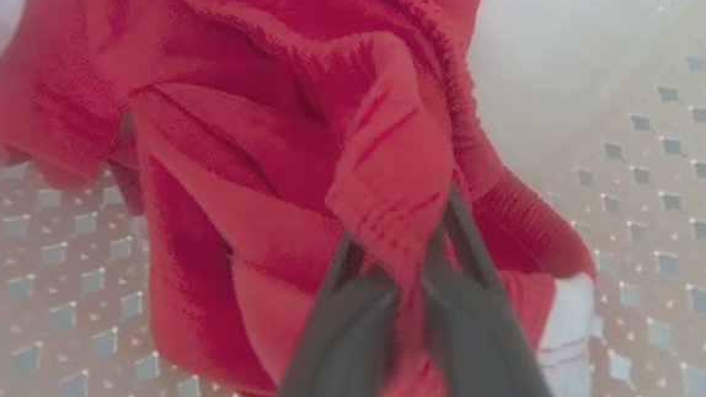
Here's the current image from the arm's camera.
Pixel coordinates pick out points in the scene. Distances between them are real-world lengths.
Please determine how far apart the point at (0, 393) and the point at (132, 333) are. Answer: approx. 0.042 metres
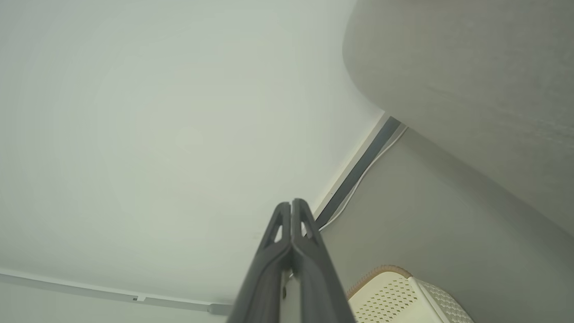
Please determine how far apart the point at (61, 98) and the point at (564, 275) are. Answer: approx. 0.973 metres
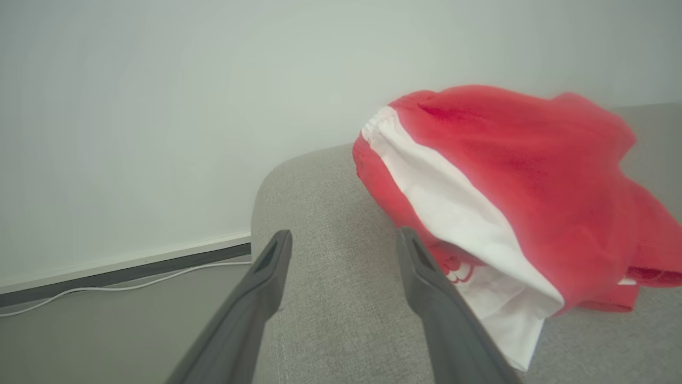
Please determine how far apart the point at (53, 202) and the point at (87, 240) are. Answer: approx. 0.115 metres
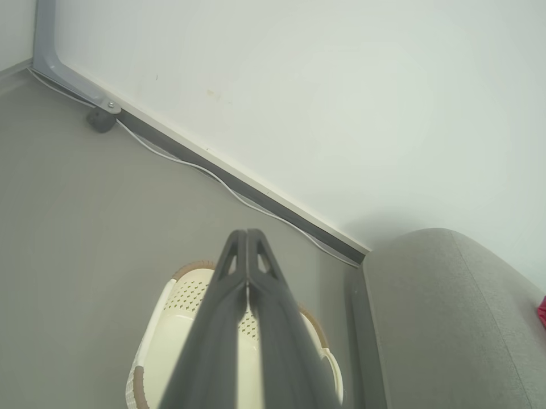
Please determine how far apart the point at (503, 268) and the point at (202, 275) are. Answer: approx. 0.645 metres
